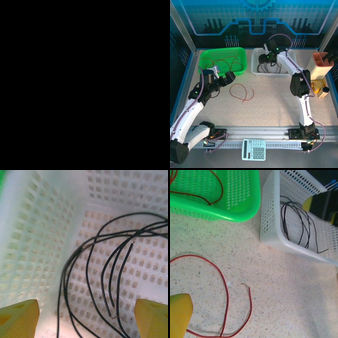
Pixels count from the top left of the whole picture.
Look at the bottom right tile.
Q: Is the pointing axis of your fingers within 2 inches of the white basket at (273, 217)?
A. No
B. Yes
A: B
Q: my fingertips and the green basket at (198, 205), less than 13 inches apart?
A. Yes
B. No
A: A
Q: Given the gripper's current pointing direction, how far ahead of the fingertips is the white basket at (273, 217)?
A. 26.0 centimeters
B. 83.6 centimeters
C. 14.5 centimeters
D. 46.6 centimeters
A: A
